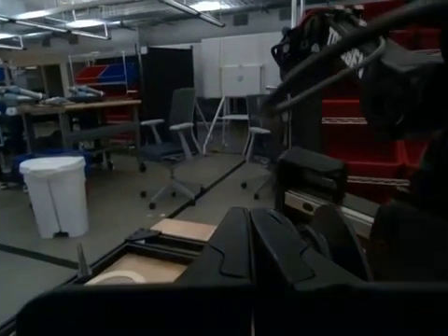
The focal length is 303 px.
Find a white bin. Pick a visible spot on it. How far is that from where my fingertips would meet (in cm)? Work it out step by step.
Where the fingertips would meet: at (255, 223), depth ≈ 11.0 cm
White bin: at (57, 194), depth ≈ 227.8 cm
Forward = object depth − fingertip depth = 227.8 − 11.0 = 216.8 cm
Right of the fingertips ≈ -129.6 cm
Down from the fingertips ≈ 16.2 cm
Straight-line distance = √(forward² + right² + down²) = √(216.8² + (-129.6)² + 16.2²) = 253.1 cm
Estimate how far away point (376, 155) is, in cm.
164.6
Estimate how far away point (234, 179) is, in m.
3.665
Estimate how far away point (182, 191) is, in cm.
312.2
